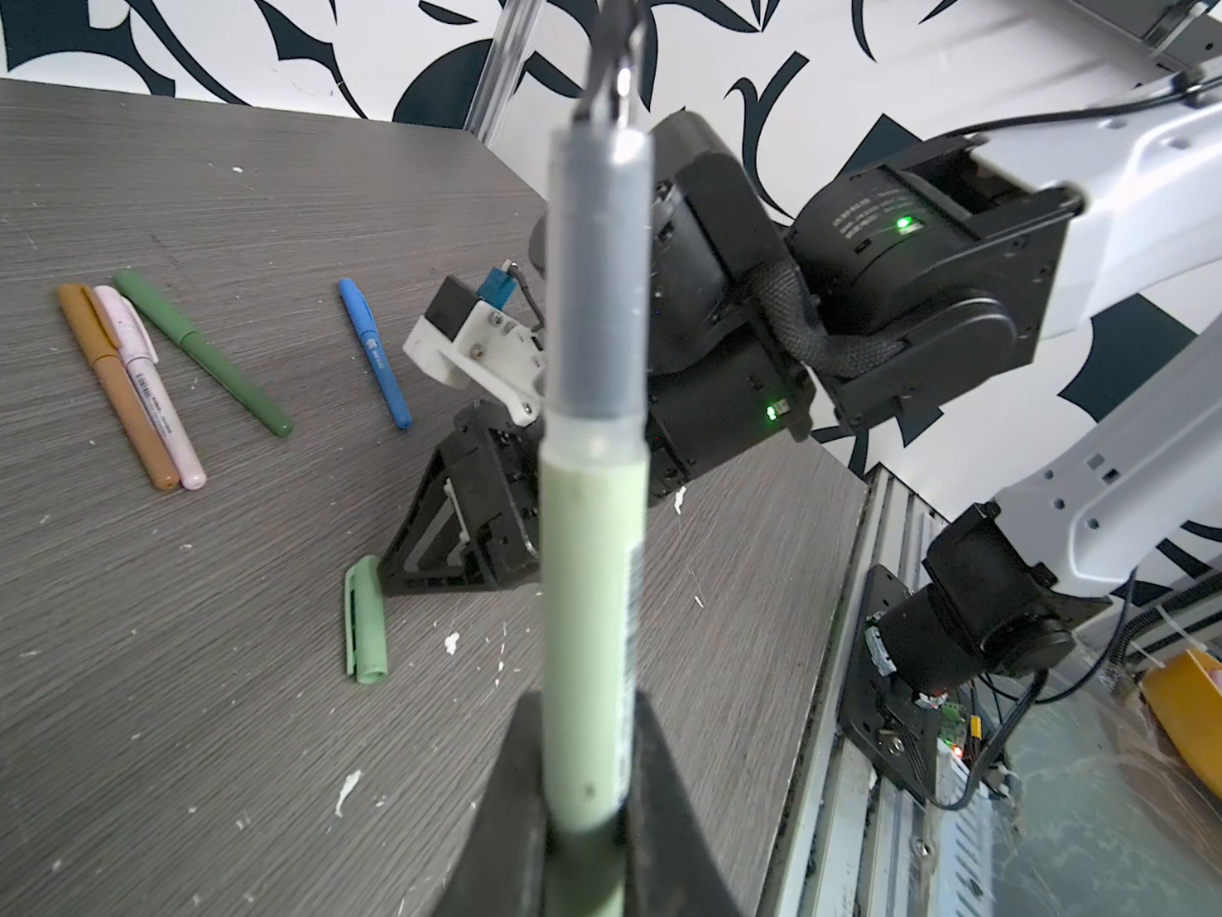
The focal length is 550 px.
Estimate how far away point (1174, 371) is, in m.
0.30
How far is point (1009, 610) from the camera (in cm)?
35.5
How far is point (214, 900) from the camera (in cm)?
19.0
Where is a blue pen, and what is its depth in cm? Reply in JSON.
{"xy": [373, 352], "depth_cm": 39.3}
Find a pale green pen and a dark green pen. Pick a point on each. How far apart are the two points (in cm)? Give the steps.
Pale green pen: at (593, 592), depth ≈ 5.9 cm
Dark green pen: at (204, 360), depth ≈ 32.2 cm
Offset in the image plane ≈ 22.4 cm
Depth offset = 32.2 − 5.9 = 26.3 cm
Distance = √(offset in the image plane² + depth offset²) = √(22.4² + 26.3²) = 34.5 cm
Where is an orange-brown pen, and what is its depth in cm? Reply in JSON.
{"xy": [117, 385], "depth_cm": 28.4}
